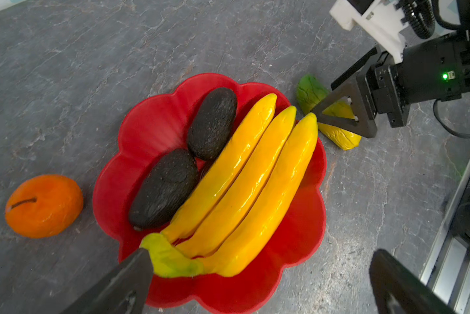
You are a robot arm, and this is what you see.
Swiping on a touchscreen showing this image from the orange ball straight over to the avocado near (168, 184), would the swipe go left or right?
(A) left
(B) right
B

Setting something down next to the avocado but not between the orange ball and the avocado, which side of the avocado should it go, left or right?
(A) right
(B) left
A

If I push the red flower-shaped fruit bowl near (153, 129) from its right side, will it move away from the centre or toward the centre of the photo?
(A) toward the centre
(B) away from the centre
B

